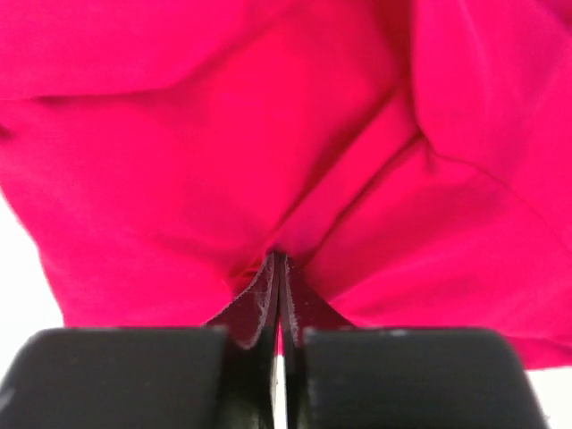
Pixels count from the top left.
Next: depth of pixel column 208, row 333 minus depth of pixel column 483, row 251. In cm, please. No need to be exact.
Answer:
-10
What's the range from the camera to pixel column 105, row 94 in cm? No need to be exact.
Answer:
12
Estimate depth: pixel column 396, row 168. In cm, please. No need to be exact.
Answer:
13
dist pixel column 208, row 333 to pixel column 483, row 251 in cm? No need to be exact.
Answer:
13
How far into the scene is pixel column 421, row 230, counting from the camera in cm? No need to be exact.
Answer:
13
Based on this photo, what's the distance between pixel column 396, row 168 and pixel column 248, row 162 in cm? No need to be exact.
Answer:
5
